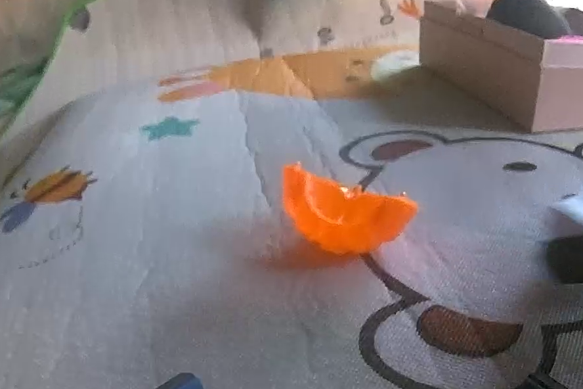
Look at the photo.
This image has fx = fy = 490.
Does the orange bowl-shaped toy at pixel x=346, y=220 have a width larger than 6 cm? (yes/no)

No.

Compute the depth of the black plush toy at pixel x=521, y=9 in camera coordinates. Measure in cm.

The black plush toy at pixel x=521, y=9 sits about 37.4 cm away.

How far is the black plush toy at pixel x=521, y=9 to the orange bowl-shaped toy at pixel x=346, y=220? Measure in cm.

Best guess: 30.0 cm.

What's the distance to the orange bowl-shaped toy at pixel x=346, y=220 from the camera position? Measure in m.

0.208 m or so.

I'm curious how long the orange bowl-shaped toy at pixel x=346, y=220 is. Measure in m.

Probably 0.052 m.

